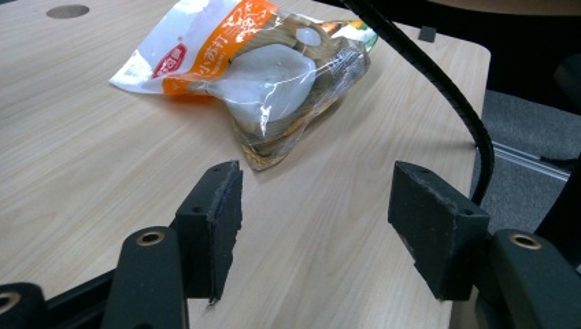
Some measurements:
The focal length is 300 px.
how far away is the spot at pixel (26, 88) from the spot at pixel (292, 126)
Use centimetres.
25.6 cm

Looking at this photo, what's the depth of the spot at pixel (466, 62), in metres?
0.365 m

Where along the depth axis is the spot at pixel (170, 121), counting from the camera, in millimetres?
257 mm

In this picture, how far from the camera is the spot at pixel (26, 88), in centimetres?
27.6 cm

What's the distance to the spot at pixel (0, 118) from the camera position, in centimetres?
24.7 cm

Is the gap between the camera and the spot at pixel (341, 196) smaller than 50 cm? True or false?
true

